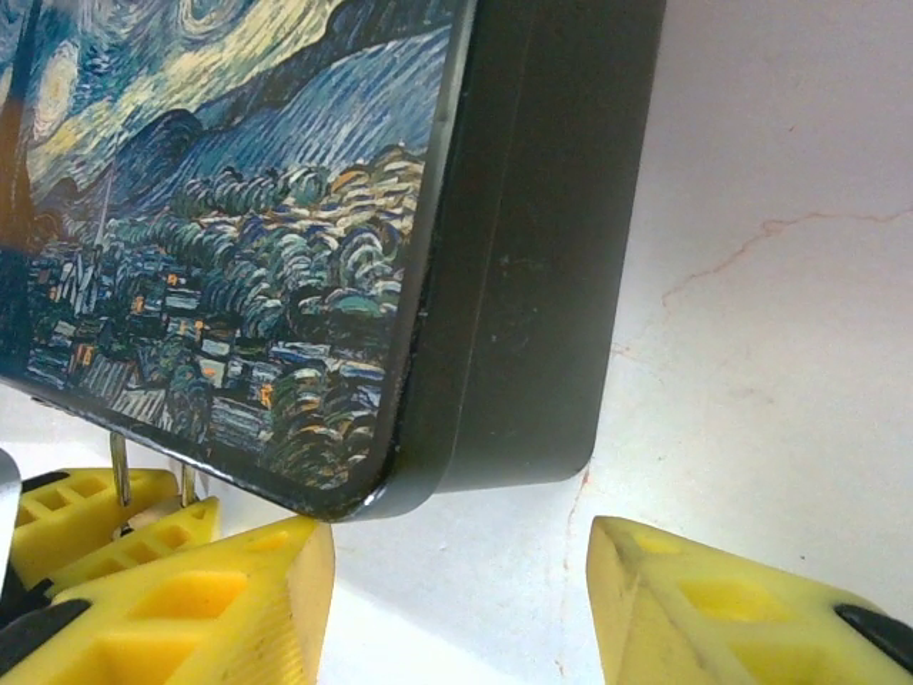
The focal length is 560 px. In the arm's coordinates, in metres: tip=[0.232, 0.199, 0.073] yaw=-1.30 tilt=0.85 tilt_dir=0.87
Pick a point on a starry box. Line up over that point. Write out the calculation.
Starry box: pixel (315, 234)
Spot straight below the gripper: (588, 514)
Gap right in the picture ≈ -0.012 m
Gap up in the picture ≈ 0.049 m
Picture right, in the arm's axes = (cos(yaw), sin(yaw)) = (cos(-1.30), sin(-1.30)) = (0.267, -0.964)
Picture up, in the arm's axes = (-sin(yaw), cos(yaw)) = (0.964, 0.267)
Move = gap right · picture right + gap up · picture up = -0.012 · (0.267, -0.964) + 0.049 · (0.964, 0.267) = (0.044, 0.025) m
Goal = tip + move = (0.232, 0.199) + (0.044, 0.025) = (0.276, 0.224) m
Distance to move = √(0.044² + 0.025²) = 0.051 m
Lined up before moving (within 0.02 m)? 0.051 ≥ 0.02, so no
